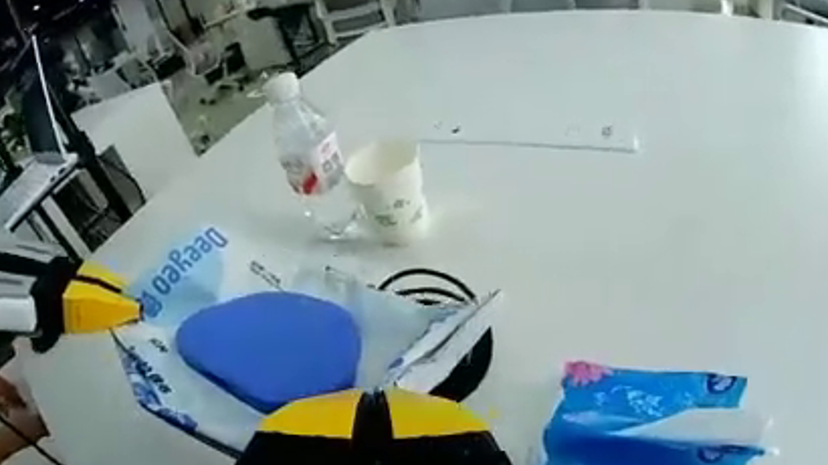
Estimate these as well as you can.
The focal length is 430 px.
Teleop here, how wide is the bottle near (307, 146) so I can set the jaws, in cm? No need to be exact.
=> about 6 cm
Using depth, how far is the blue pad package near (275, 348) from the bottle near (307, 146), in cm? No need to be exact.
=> about 24 cm
